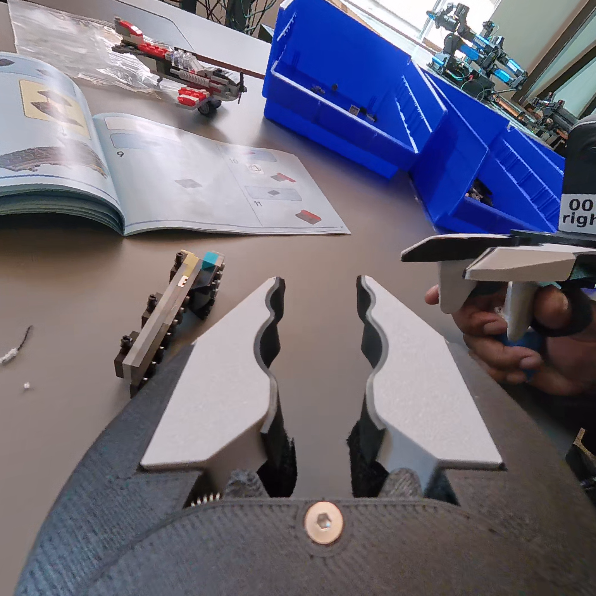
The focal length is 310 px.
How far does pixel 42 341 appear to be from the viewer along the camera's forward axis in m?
0.152

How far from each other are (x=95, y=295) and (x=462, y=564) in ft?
0.625

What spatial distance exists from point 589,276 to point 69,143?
1.008ft

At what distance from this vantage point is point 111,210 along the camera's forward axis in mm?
195

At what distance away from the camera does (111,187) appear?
7.86 inches

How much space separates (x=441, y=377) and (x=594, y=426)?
0.961ft

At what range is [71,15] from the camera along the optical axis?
1.150ft

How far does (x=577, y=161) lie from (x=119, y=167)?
32.9cm

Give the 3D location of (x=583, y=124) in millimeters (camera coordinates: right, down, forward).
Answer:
(199, -118, 206)

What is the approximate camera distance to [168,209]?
0.228m

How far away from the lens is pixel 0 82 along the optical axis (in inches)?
7.95

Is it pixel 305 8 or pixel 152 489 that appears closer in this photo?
pixel 152 489

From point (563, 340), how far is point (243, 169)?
30.4 centimetres

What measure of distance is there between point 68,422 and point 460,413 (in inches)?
5.93

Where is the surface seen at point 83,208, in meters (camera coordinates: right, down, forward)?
(-0.116, -0.048, 0.184)

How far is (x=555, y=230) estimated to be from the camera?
0.429m

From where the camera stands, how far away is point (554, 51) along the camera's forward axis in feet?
13.544

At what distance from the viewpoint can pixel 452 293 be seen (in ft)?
0.738

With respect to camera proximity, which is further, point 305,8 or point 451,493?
point 305,8

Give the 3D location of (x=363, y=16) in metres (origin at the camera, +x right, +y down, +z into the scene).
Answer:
(0.456, -1.859, 2.149)
